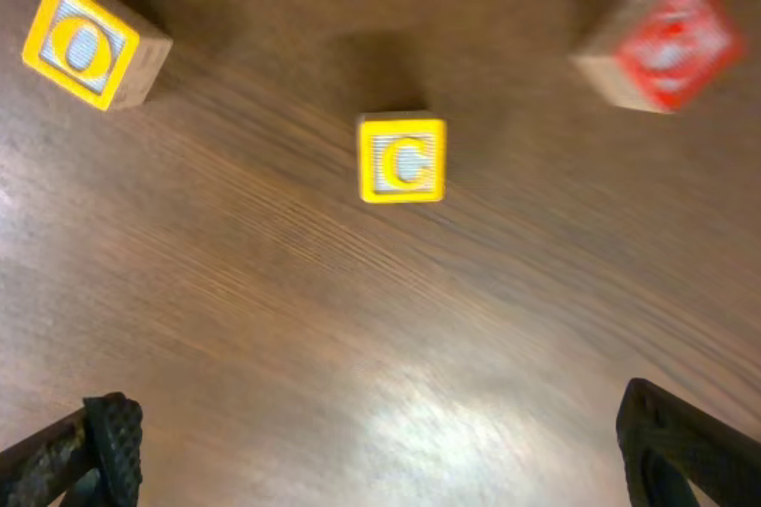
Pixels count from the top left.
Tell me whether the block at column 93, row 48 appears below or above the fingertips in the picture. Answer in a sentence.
The block at column 93, row 48 appears above the fingertips in the picture.
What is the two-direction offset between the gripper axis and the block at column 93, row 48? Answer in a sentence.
Shift it 3.5 inches to the left and 2.7 inches up.
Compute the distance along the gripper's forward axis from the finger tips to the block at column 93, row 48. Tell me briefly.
Approximately 3.7 inches.
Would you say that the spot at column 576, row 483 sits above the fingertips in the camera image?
No.
